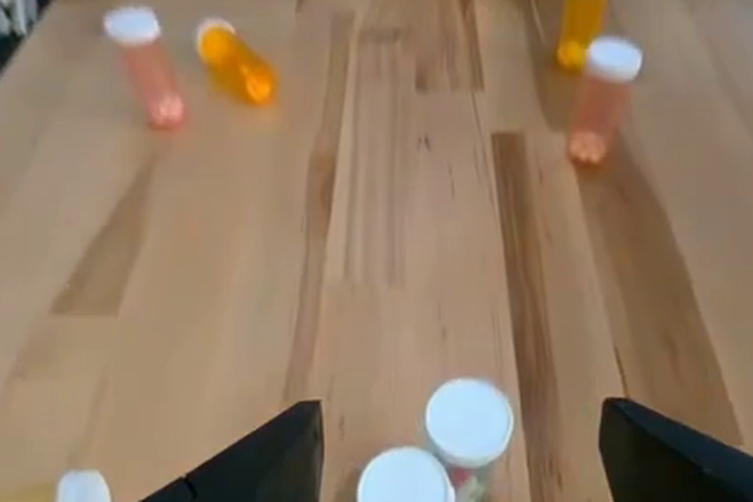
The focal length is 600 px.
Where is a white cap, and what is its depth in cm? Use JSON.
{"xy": [469, 413], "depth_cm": 17.7}
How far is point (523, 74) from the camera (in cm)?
38.3
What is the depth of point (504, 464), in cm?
23.2
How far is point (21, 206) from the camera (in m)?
0.314
